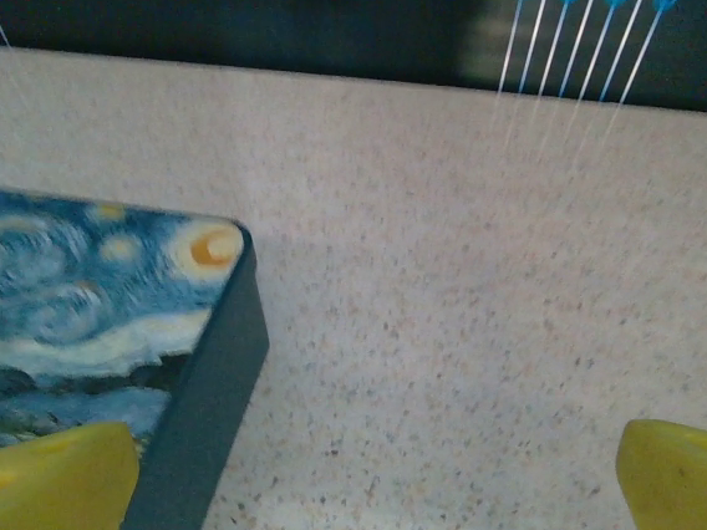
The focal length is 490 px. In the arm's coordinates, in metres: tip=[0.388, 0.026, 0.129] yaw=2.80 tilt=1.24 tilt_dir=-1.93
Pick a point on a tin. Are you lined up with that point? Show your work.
Tin: pixel (92, 311)
Going straight down, the gripper lands: below the picture
Offset right in the picture ≈ -0.097 m
Offset up in the picture ≈ 0.067 m
Picture right, in the arm's axes = (cos(yaw), sin(yaw)) = (cos(2.80), sin(2.80)) = (-0.942, 0.335)
Picture up, in the arm's axes = (-sin(yaw), cos(yaw)) = (-0.335, -0.942)
Move = offset right × picture right + offset up × picture up = -0.097 × (-0.942, 0.335) + 0.067 × (-0.335, -0.942) = (0.069, -0.096) m
Target = tip + move = (0.388, 0.026) + (0.069, -0.096) = (0.457, -0.070) m
Length of the move = √(0.069² + (-0.096)²) = 0.118 m
Lined up (within 0.02 m)? 0.118 ≥ 0.02, so no
